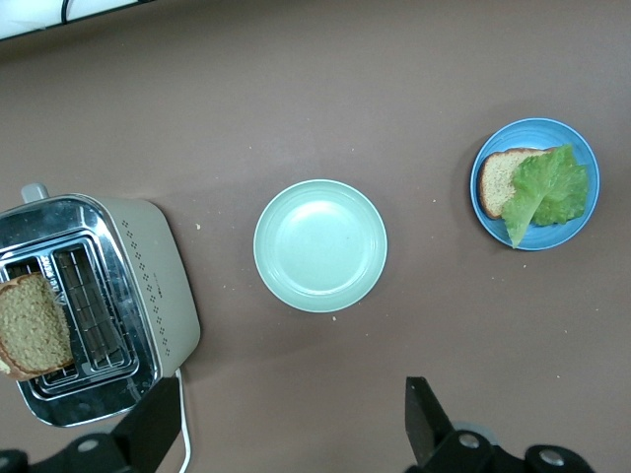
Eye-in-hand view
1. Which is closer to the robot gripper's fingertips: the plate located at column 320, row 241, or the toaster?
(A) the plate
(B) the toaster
(B) the toaster
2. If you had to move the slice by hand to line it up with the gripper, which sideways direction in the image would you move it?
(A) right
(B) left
(A) right
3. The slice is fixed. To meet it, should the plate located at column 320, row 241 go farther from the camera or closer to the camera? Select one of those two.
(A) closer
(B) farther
(A) closer
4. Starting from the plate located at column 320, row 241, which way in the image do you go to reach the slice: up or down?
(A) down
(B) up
(A) down
